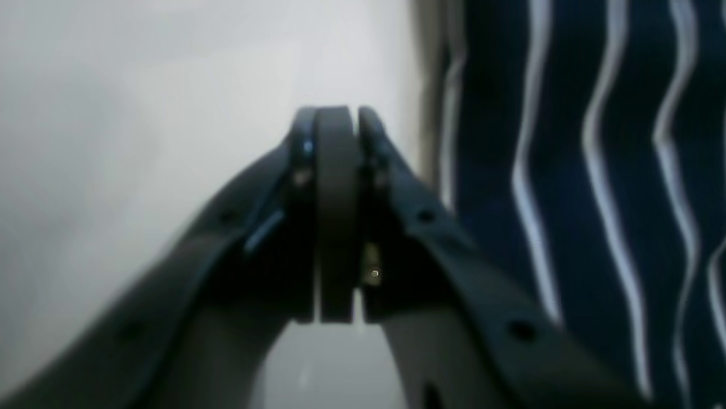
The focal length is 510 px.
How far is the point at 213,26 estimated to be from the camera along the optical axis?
0.148 m

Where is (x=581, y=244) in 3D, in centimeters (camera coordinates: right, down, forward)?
(7.3, 1.3, 17.6)

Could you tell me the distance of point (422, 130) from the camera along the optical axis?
0.546 feet

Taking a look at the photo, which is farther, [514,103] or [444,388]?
[514,103]

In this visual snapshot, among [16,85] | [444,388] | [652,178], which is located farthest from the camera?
[652,178]

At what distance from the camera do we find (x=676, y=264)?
19.0cm

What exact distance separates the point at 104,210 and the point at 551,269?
5.50 inches

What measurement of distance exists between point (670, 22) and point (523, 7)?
6.2 cm

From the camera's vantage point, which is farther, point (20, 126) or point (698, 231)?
point (698, 231)

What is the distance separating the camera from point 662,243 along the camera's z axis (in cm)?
18.8

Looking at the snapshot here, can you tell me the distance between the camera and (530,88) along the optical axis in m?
0.172

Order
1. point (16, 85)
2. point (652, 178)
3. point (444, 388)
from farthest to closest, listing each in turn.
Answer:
point (652, 178)
point (16, 85)
point (444, 388)

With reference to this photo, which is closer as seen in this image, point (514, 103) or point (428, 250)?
point (428, 250)

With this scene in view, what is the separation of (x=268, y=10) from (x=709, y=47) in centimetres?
16.8

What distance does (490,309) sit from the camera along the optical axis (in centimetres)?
6.8

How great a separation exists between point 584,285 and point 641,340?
2.9cm

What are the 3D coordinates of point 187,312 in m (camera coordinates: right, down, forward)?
(-0.023, 0.014, 0.065)

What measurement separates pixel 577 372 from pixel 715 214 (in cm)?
18.1

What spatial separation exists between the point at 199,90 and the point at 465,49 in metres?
0.089

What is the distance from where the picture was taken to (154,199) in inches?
5.61

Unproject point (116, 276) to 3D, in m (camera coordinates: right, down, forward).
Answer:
(-0.069, 0.020, 0.139)

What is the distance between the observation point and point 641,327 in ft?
0.596

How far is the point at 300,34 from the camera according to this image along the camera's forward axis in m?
0.156
